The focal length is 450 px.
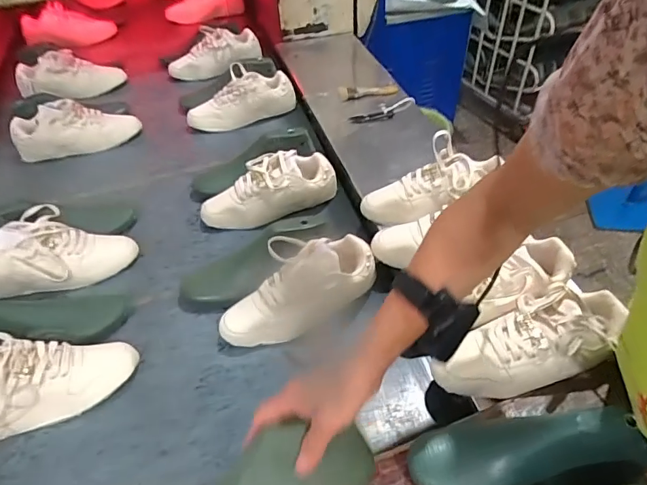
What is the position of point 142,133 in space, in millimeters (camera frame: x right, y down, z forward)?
(-410, -250, 1046)

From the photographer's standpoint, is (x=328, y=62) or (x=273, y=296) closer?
(x=273, y=296)

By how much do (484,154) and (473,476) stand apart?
1790 millimetres

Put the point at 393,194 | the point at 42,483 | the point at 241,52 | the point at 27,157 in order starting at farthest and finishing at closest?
the point at 241,52 > the point at 27,157 > the point at 393,194 > the point at 42,483

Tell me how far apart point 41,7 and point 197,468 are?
4.489ft

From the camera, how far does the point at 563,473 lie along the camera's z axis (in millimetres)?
441

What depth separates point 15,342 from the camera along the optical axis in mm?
592

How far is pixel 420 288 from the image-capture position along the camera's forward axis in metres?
0.42

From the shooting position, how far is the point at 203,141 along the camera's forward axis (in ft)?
3.39

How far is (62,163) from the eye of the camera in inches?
39.33

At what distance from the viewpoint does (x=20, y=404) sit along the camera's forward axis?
0.57m

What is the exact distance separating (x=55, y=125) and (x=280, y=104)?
1.572 feet

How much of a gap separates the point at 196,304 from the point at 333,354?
0.23 meters

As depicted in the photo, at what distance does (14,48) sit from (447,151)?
1.10m

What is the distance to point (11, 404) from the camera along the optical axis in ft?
1.85

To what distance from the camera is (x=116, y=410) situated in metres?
0.61

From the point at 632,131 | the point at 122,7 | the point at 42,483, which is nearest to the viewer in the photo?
the point at 632,131

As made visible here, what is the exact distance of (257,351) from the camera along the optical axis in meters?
0.66

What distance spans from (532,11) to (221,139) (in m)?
1.41

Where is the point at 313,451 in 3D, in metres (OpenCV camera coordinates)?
(-0.009, 0.194, 0.419)

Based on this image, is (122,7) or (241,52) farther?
(122,7)

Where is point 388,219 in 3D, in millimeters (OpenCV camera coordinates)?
(110, -39, 758)

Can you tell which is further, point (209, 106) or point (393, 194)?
point (209, 106)
